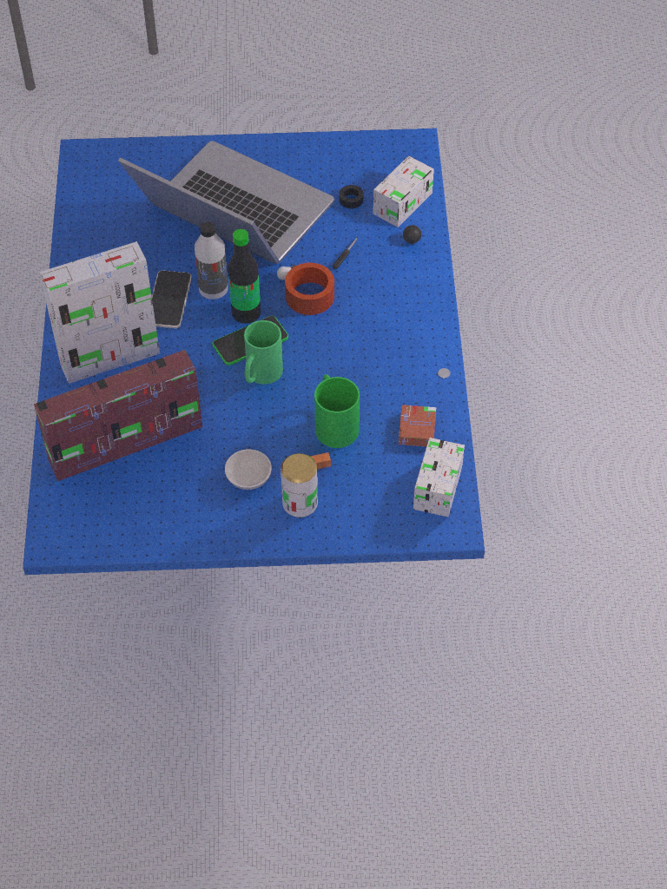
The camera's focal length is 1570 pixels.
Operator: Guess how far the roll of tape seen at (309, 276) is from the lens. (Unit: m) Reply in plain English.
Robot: The camera sees the roll of tape seen at (309, 276) at a depth of 3.26 m.
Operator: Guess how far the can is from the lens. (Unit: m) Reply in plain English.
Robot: The camera sees the can at a depth of 2.84 m.
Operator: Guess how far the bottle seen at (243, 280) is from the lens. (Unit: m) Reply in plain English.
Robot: The camera sees the bottle seen at (243, 280) at a depth of 3.11 m.
